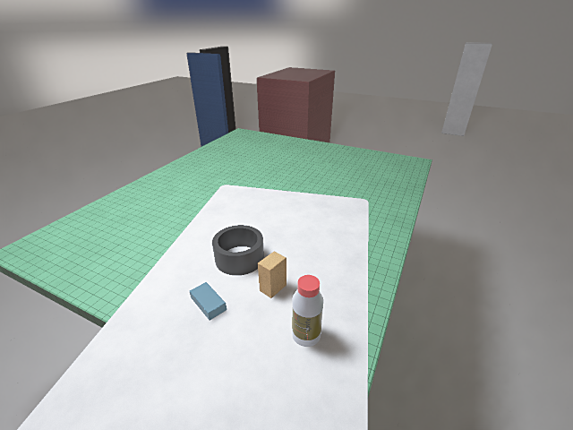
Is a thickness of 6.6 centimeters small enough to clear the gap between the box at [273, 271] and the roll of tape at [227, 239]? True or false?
false
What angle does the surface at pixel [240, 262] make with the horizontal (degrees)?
90
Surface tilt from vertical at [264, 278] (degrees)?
0
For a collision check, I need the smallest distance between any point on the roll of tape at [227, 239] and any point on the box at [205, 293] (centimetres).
4.6
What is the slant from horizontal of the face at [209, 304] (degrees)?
1
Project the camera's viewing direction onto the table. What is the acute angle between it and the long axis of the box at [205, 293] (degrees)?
41
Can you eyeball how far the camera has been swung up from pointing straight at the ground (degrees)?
57
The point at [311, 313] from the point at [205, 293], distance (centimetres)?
20.0
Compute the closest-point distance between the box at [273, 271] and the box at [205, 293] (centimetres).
6.6
